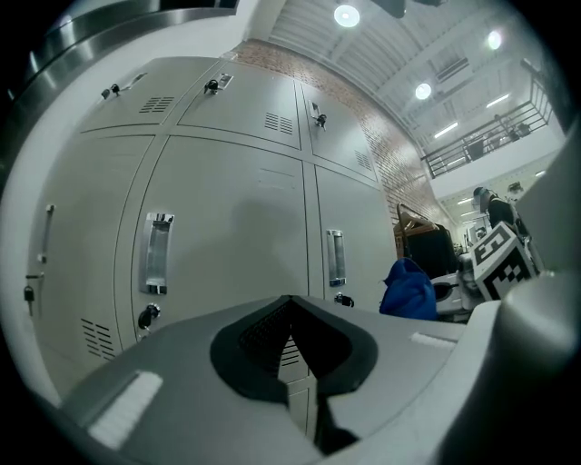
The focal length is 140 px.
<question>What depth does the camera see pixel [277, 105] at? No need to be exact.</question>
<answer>29 centimetres</answer>
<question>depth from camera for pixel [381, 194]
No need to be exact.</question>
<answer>39 centimetres</answer>
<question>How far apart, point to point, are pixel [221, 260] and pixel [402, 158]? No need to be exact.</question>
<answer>368 centimetres</answer>
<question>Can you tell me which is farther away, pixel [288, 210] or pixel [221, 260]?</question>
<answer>Pixel [288, 210]</answer>
